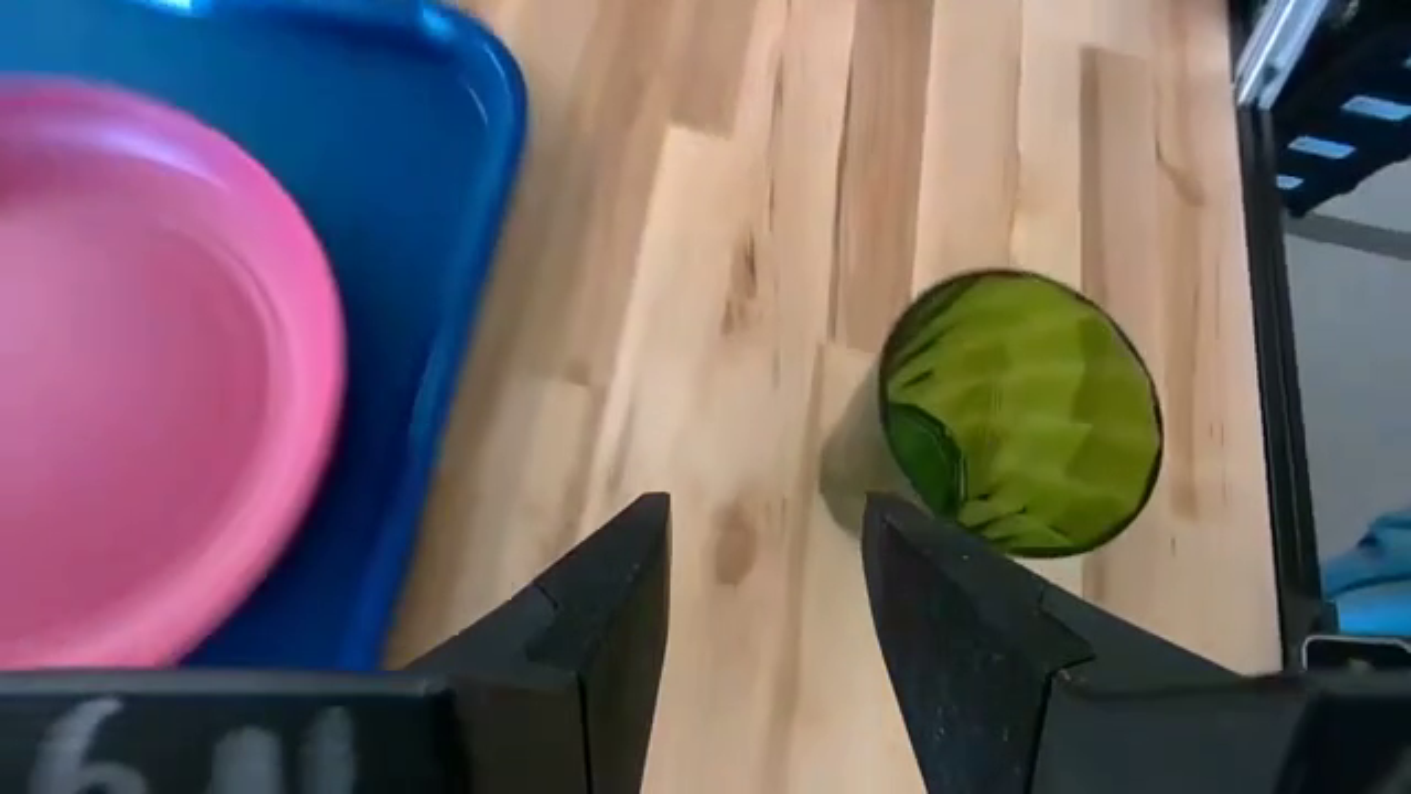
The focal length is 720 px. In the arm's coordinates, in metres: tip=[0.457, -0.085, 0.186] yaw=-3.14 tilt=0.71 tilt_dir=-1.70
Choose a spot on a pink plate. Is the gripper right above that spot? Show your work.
Pink plate: pixel (173, 320)
Where the gripper would land: (684, 614)
Error right in the image ≈ -0.214 m
Error up in the image ≈ 0.112 m
Image right, in the arm's axes = (cos(yaw), sin(yaw)) = (cos(-3.14), sin(-3.14)) = (-1.000, -0.002)
Image up, in the arm's axes = (-sin(yaw), cos(yaw)) = (0.002, -1.000)
Move = error right × image right + error up × image up = -0.214 × (-1.000, -0.002) + 0.112 × (0.002, -1.000) = (0.214, -0.112) m
Target = tip + move = (0.457, -0.085) + (0.214, -0.112) = (0.671, -0.197) m
Distance to move = √(0.214² + (-0.112)²) = 0.242 m
Lined up (within 0.02 m)? 0.242 ≥ 0.02, so no
